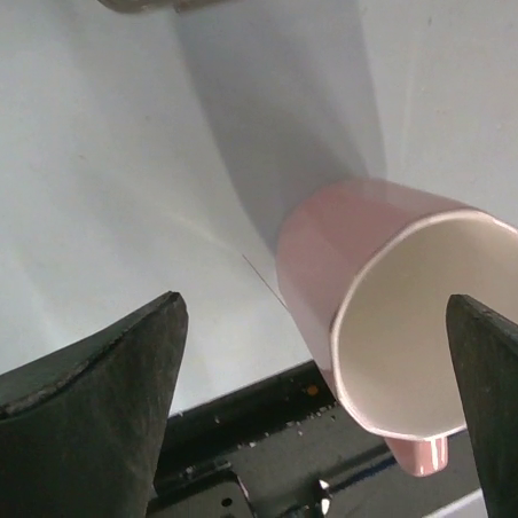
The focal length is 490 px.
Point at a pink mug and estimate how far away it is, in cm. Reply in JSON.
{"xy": [429, 254], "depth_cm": 21.6}
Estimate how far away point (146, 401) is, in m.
0.11
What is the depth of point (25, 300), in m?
0.23
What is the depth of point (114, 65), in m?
0.21
